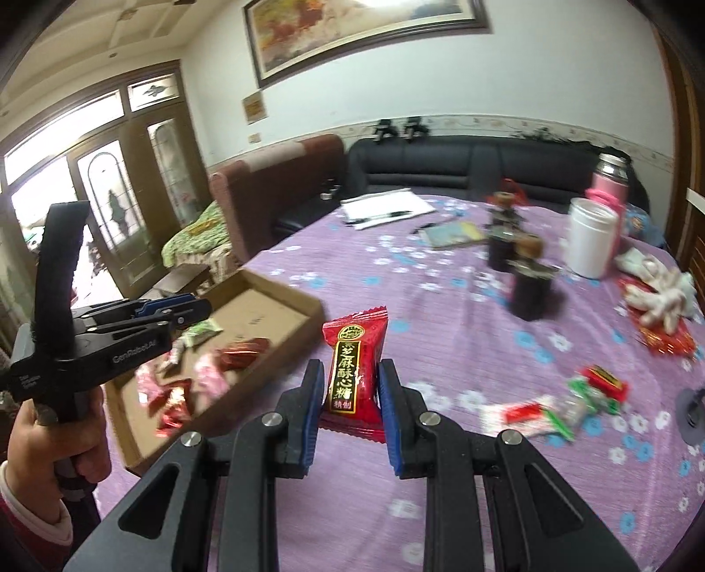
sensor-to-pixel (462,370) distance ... 25 centimetres.
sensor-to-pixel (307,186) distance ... 159 centimetres.
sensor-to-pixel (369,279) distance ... 40 centimetres.
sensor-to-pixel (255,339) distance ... 31 centimetres.
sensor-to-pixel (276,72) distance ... 161 centimetres.
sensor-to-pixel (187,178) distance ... 262 centimetres.
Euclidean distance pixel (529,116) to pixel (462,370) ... 157 centimetres.
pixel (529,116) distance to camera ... 100 centimetres.
